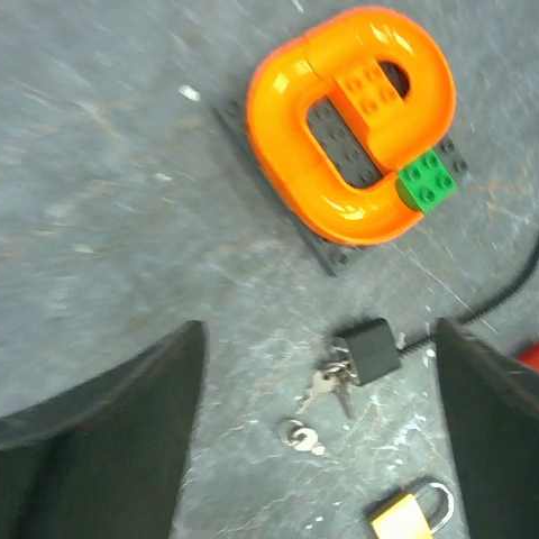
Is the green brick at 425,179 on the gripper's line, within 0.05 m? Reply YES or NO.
NO
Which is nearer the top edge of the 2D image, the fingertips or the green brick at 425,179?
the green brick at 425,179
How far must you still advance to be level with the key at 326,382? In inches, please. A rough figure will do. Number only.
2
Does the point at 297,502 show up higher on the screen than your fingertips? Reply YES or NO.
NO
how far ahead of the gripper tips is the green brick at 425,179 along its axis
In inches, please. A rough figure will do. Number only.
6
